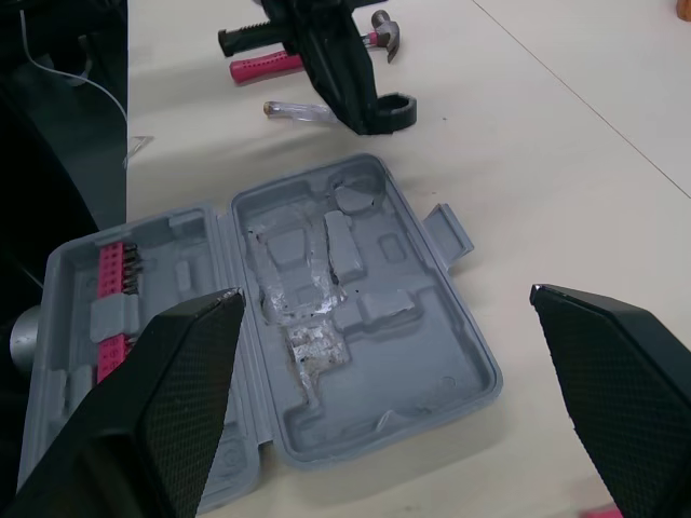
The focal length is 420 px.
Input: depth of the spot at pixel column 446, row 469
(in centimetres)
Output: about 21.4 cm
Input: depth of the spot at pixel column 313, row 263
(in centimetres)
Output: about 28.7 cm
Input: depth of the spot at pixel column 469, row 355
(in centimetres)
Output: about 24.0 cm
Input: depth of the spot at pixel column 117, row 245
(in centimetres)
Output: about 30.0 cm
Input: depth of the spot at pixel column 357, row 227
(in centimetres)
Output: about 30.1 cm
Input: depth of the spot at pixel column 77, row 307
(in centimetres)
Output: about 28.3 cm
